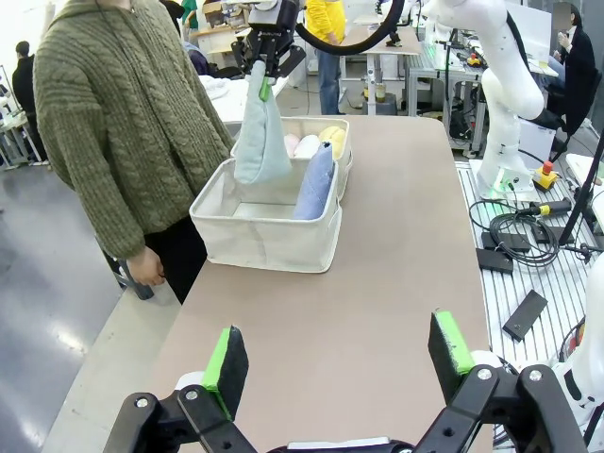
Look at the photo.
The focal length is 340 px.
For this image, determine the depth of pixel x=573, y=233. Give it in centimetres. About 91.7 centimetres
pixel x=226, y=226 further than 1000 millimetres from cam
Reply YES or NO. NO
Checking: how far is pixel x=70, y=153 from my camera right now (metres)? About 0.516 metres
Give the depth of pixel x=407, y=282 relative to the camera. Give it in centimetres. About 69.1 centimetres
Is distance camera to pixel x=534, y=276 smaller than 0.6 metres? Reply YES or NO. NO
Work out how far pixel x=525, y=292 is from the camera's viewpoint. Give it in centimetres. About 81.8 centimetres
